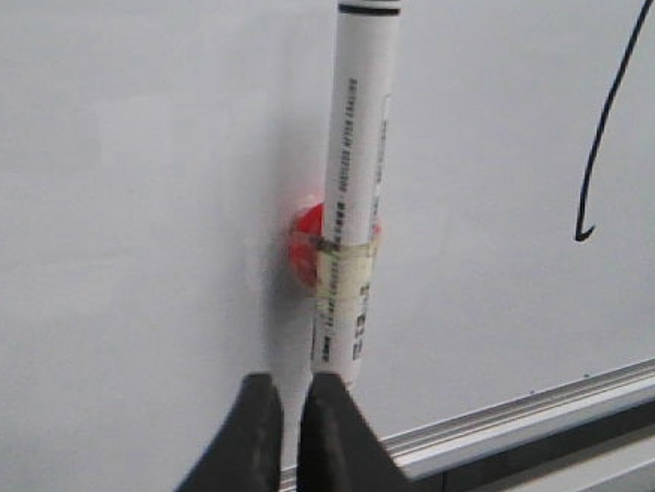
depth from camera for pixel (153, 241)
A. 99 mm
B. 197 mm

B.

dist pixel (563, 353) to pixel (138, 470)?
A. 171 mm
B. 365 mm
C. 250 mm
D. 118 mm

A.

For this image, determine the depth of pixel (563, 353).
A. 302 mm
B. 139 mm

A.

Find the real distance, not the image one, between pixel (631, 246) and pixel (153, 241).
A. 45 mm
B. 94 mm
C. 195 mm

C.

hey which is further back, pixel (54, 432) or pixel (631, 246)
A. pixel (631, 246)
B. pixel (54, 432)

A.

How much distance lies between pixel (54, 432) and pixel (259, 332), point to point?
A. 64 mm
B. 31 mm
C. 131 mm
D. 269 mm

A.

